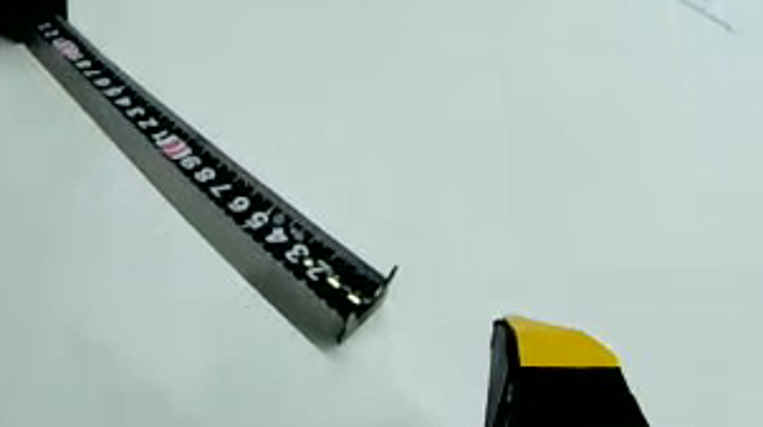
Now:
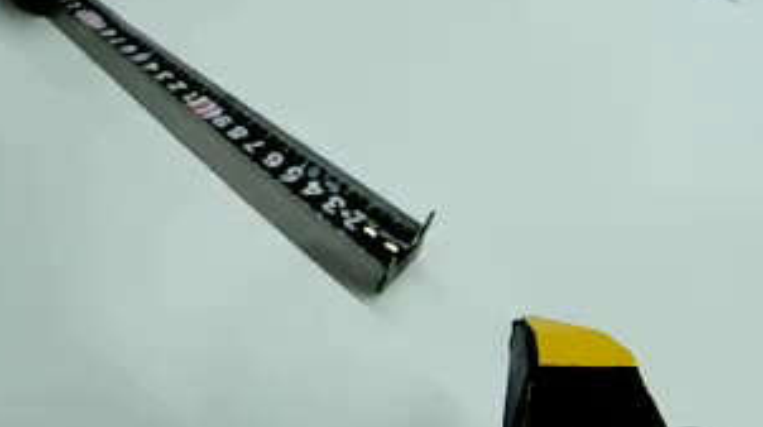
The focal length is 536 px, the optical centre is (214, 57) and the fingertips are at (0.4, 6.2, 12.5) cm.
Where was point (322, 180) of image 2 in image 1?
[286, 227]
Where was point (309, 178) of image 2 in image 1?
[274, 224]
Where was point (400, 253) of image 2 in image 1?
[361, 307]
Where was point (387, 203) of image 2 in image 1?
[351, 253]
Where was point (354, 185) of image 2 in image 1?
[319, 234]
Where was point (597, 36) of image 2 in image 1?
[584, 70]
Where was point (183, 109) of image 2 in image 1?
[152, 149]
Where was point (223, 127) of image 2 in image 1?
[191, 169]
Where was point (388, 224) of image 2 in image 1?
[351, 275]
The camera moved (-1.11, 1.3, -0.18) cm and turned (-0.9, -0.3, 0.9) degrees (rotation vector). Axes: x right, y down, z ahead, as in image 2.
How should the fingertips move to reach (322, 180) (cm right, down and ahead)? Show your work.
In image 1: (286, 227)
Lens distortion: too large to triangulate
Depth by eye ~ 18.6 cm
Right of the camera ~ 3.9 cm
Down from the camera ~ 4.4 cm
From the fingertips = (right, down, depth) - fingertips = (3.9, 4.4, 18.6) - (0.4, 6.2, 12.5) = (3.5, -1.8, 6.1) cm
Between the fingers? no
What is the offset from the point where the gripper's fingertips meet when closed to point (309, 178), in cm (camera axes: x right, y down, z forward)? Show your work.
In image 1: (274, 224)
Lens distortion: too large to triangulate
Depth by eye ~ 18.8 cm
Right of the camera ~ 3.4 cm
Down from the camera ~ 4.4 cm
From the fingertips = (right, down, depth) - fingertips = (3.4, 4.4, 18.8) - (0.4, 6.2, 12.5) = (3.0, -1.8, 6.3) cm
Between the fingers? no
